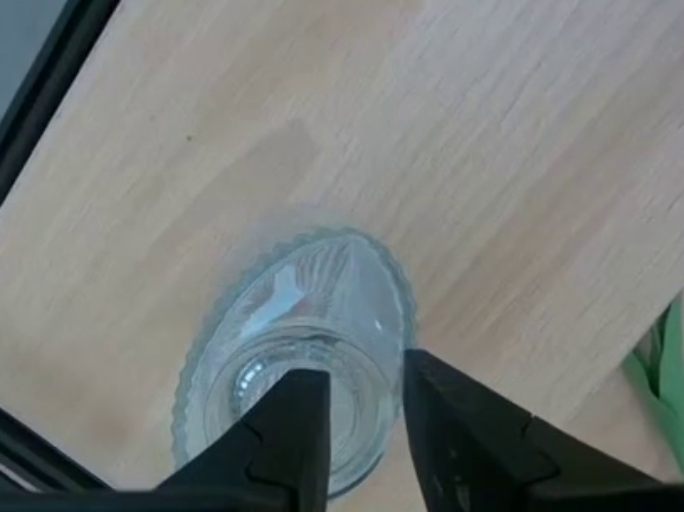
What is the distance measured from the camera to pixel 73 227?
6.75 inches

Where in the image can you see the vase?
(273, 360)

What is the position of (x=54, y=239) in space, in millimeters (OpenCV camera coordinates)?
(-94, -5, 172)

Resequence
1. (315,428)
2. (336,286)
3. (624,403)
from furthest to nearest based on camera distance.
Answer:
1. (624,403)
2. (336,286)
3. (315,428)

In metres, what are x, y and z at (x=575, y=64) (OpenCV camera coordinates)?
(0.067, -0.055, 0.161)

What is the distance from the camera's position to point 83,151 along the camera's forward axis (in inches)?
6.62

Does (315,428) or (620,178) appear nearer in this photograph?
(315,428)

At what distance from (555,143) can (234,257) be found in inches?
4.02

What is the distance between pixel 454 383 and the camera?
88mm

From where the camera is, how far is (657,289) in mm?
168

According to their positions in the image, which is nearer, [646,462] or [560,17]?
[560,17]

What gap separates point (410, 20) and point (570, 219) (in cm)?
7.5

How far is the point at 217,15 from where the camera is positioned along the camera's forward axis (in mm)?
162

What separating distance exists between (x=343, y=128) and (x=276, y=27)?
3.6 centimetres

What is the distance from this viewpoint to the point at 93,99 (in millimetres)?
166

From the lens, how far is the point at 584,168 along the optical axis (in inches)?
6.46

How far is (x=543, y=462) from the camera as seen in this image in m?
0.06

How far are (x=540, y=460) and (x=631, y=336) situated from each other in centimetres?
12.5
